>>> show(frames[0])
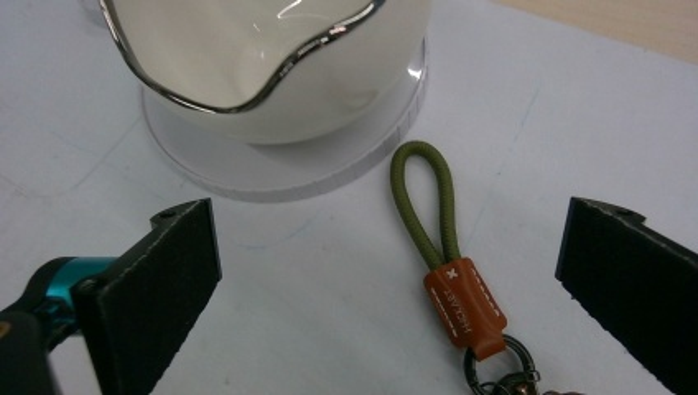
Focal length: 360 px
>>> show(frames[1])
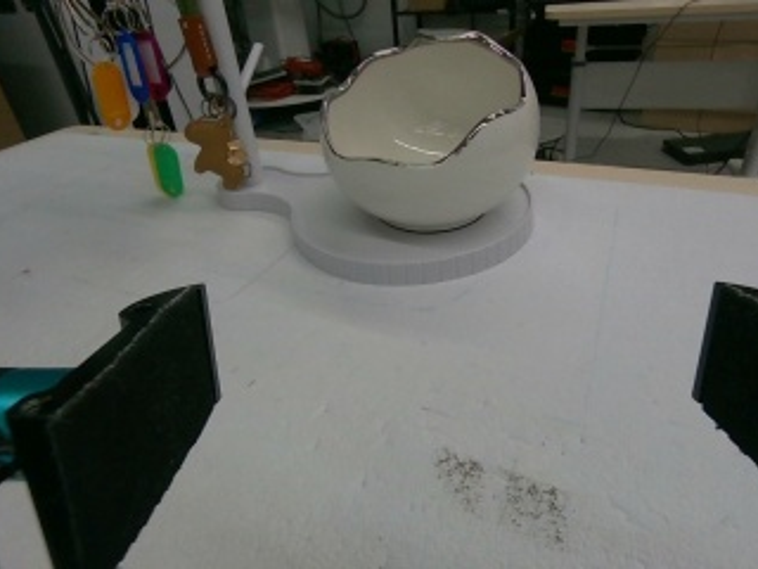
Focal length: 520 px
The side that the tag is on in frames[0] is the right.
